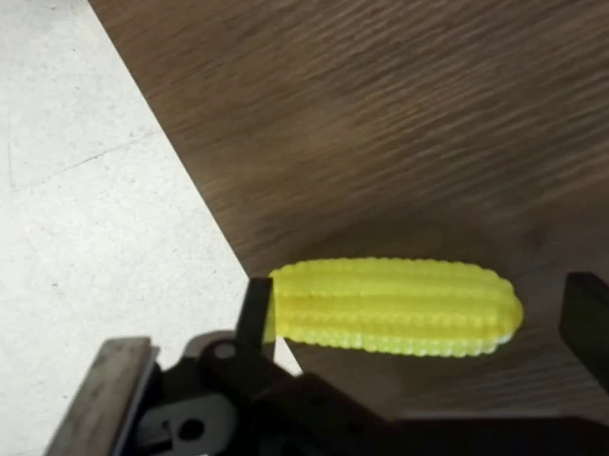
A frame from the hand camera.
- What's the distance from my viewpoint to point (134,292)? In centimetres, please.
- Estimated at 109.2 centimetres.
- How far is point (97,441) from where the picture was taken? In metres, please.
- It's 0.088 metres away.
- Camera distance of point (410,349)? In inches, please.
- It's roughly 6.7 inches from the lens.
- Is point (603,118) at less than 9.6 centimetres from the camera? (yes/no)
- No
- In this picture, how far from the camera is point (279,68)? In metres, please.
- Estimated at 0.180 metres.
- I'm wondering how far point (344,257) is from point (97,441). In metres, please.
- About 0.124 metres, straight-line.
